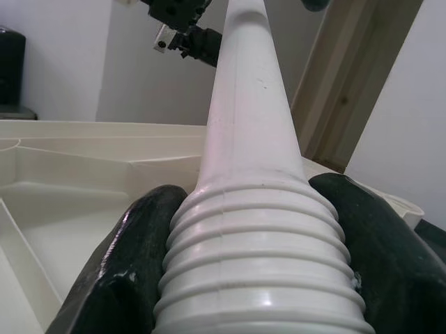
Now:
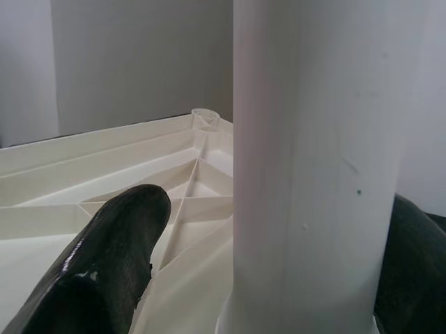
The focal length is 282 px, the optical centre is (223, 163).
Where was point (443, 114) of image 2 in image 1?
out of view
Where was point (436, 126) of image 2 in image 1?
out of view
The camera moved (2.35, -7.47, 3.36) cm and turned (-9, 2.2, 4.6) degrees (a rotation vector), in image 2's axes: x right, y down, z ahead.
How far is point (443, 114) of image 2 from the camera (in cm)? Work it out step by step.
Match in image 1: out of view, so can't triangulate
Depth ≈ 38.9 cm
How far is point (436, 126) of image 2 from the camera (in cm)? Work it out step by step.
Match in image 1: out of view, so can't triangulate
Depth ≈ 39.6 cm
